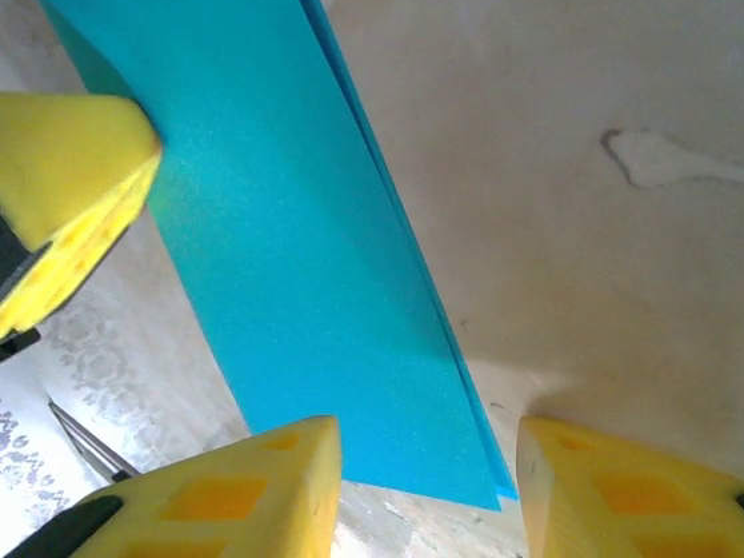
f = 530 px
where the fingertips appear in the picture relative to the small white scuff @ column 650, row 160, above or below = below
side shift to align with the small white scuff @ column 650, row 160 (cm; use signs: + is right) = 2.5
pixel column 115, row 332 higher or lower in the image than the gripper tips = higher
